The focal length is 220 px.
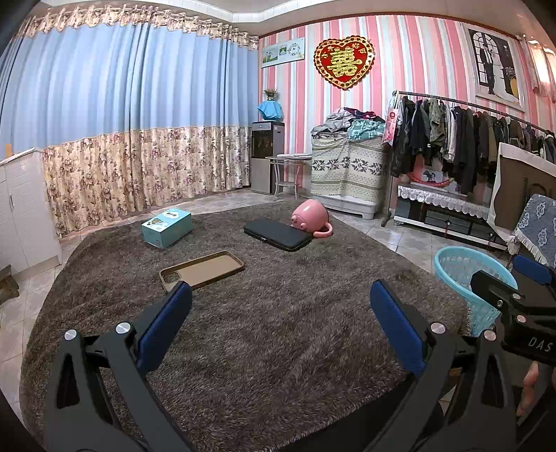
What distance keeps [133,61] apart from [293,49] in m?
2.14

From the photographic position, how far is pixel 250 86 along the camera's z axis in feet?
9.04

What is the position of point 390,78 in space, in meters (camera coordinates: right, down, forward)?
(1.277, -1.665, 1.805)

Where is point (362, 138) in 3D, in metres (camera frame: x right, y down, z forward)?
(0.798, -0.824, 1.827)

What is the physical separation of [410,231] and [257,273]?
6.344 ft

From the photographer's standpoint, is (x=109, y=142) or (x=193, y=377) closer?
(x=193, y=377)

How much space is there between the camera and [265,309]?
11.31 inches

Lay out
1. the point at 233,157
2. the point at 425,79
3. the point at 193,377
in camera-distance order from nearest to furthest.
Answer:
the point at 193,377 → the point at 425,79 → the point at 233,157

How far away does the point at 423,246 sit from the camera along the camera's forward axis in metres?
1.51

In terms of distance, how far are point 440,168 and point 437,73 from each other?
1.10m

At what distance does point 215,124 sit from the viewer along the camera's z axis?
254.4cm

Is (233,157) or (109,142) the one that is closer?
(109,142)

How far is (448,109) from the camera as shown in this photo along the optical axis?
129.3cm

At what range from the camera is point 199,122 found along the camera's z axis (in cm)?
239.0

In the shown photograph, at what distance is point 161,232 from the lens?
413mm

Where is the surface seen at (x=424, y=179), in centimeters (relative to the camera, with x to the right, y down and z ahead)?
(158.4, -49.8, 194.2)

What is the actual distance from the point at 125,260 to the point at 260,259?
287 mm

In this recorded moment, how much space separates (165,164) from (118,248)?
2.21m

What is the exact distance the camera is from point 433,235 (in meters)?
1.72

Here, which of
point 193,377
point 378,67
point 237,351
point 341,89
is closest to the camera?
point 193,377

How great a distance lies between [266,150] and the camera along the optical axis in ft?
9.35

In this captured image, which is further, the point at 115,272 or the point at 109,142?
the point at 109,142

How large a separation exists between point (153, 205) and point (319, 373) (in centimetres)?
257.4
